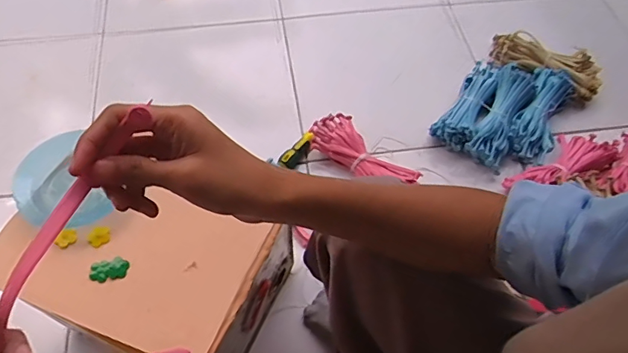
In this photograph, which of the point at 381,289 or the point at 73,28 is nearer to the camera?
the point at 381,289

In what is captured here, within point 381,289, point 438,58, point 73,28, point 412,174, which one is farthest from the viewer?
point 73,28

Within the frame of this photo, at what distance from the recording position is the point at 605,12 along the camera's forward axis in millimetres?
1167

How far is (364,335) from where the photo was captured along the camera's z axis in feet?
1.466

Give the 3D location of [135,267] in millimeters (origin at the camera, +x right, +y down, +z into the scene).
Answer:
(-194, 98, 523)

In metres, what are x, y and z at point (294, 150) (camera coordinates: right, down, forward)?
(-0.035, -0.047, 0.863)

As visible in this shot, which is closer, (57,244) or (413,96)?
(57,244)

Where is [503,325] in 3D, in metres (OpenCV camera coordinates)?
(0.158, 0.124, 0.402)

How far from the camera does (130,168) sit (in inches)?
11.09

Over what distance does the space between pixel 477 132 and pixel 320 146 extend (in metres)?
0.277

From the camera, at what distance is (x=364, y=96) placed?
49.10 inches

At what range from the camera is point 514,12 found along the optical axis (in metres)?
1.190

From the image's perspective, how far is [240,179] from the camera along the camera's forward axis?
11.36 inches

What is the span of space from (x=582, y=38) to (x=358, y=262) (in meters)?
1.177

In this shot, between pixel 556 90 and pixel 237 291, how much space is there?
715mm

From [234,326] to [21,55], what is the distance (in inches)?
29.53

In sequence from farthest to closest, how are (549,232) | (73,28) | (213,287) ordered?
(73,28)
(213,287)
(549,232)

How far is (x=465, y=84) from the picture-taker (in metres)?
0.936

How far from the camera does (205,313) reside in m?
0.497

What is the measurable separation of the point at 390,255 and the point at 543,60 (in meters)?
0.772

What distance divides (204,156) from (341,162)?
58.6 centimetres

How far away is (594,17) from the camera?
1183 millimetres
